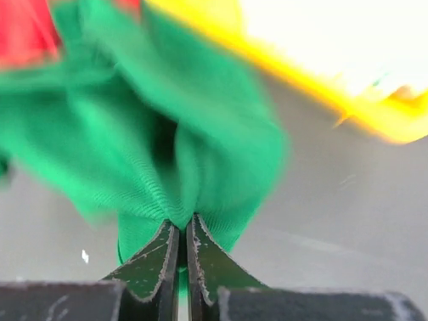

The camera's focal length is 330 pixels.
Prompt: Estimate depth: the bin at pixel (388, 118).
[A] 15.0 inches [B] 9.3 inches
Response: B

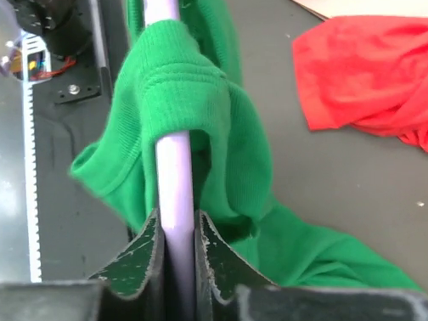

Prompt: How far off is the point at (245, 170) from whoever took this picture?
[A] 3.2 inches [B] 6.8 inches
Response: B

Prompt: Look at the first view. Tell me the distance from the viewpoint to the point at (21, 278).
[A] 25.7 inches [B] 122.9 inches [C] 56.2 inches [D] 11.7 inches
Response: D

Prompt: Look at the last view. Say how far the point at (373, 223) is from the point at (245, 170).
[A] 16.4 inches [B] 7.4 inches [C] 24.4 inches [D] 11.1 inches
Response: D

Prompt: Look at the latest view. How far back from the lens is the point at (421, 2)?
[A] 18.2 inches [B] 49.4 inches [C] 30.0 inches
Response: A

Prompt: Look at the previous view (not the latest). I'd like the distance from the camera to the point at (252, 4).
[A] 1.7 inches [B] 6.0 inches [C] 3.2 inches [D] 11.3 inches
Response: D

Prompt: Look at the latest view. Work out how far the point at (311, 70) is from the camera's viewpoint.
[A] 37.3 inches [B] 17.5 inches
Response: B

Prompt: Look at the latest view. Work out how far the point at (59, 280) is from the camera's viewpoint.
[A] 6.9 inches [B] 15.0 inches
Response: B

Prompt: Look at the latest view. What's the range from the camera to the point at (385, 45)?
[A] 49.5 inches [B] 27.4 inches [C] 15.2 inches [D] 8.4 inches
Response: C

